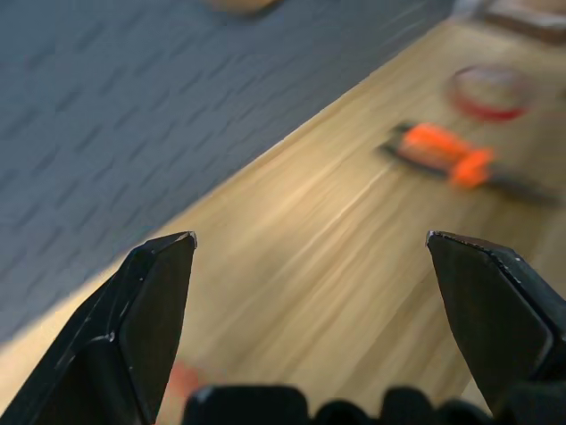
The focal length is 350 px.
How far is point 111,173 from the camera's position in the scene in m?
0.22

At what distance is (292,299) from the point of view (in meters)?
0.26

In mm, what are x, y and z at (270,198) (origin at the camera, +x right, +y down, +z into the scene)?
(-11, -12, 309)

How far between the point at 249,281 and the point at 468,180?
21.1 cm

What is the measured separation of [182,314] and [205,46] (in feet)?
0.60

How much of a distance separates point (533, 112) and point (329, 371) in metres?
0.36

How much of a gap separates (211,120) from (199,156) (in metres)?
0.03

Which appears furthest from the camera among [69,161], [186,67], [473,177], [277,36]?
[473,177]

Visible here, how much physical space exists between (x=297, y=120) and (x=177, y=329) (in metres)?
0.29

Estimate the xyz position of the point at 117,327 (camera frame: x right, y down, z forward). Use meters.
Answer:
(-0.029, 0.020, 0.062)

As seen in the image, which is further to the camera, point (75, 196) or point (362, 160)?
point (362, 160)

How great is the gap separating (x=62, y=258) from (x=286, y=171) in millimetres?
189

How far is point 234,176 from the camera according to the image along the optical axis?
12.63 inches

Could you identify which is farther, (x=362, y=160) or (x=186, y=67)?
(x=362, y=160)

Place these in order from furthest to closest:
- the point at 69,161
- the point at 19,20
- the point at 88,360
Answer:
the point at 69,161 → the point at 19,20 → the point at 88,360

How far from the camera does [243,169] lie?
326 mm

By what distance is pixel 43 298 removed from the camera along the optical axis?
0.23m

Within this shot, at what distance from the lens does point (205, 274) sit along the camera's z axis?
266mm

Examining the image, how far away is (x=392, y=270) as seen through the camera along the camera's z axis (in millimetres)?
270

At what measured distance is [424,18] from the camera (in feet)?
1.50

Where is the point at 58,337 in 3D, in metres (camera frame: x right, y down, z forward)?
(-0.040, 0.022, 0.062)

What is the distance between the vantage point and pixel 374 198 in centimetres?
31.1

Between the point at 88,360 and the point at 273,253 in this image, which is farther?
the point at 273,253
